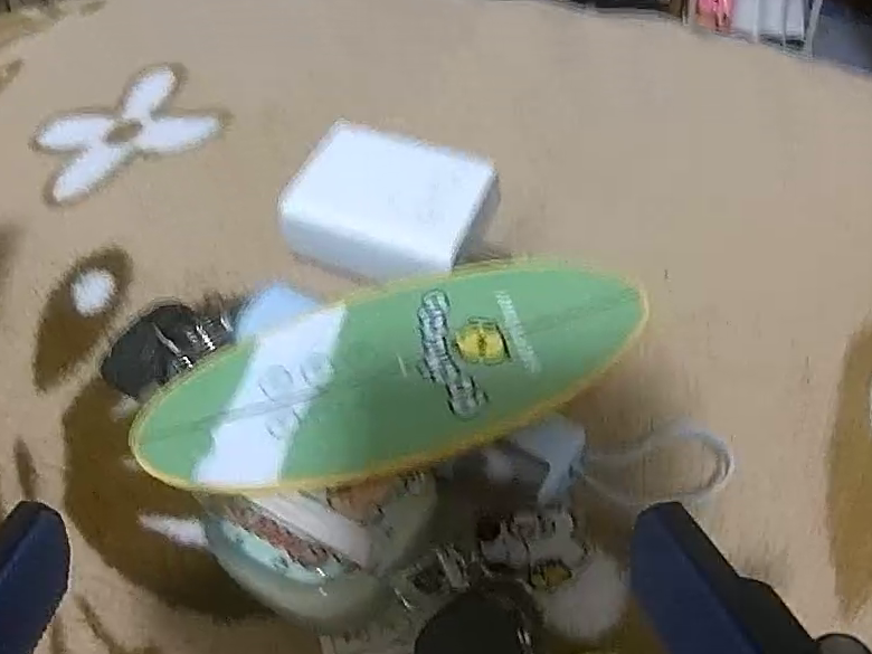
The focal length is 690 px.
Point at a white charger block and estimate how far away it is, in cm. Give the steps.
Location: (388, 202)
Endpoints: (289, 183), (480, 234)
Size in the image = √((480 - 289)² + (234 - 183)²) = 198 px
Actual size ≈ 6.7 cm
Distance = focal length × actual size / size in the image = 690 × 6.7 / 198 = 23.3 cm
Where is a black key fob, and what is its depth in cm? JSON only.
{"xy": [467, 642], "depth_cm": 15.2}
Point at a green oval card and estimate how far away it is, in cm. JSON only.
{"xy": [397, 375], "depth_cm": 18.0}
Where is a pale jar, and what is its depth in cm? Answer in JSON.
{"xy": [318, 552], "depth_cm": 15.7}
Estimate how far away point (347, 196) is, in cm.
23.0
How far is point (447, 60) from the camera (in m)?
0.30
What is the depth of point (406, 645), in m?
0.16
